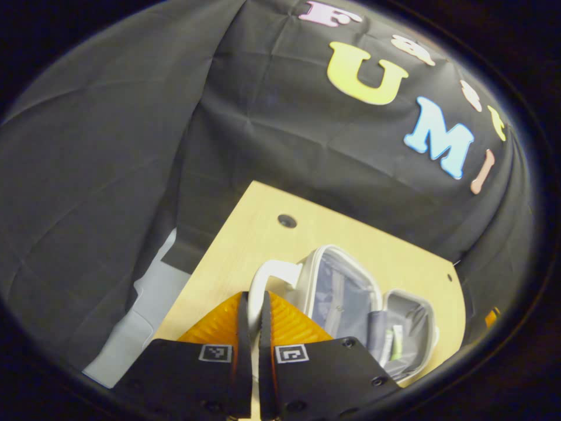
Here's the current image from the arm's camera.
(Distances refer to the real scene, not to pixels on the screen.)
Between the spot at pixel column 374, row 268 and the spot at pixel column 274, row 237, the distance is 39.2 cm.
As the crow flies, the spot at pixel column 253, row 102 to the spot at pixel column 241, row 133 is 18.1 cm.
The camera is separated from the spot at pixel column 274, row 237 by 54.6 cm.
